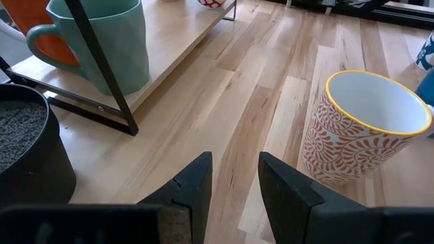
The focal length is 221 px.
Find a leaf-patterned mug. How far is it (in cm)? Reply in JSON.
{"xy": [362, 129], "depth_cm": 17.4}
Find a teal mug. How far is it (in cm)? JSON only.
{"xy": [108, 41], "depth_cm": 21.6}
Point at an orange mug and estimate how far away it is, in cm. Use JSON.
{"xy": [30, 20], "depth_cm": 25.4}
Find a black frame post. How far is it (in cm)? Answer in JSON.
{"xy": [101, 64], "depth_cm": 19.4}
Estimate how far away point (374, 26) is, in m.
0.55
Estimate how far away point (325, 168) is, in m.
0.23
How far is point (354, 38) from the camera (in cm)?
50.4
